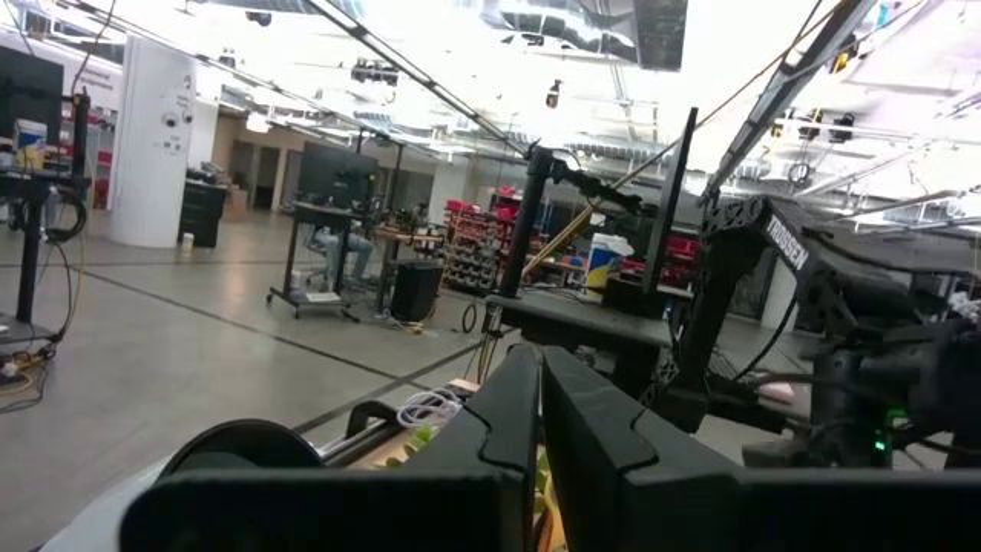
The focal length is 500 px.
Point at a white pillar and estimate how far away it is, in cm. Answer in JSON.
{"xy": [155, 123], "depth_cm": 408.1}
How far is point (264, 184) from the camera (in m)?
5.295
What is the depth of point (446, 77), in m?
4.859
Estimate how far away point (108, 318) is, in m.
2.890
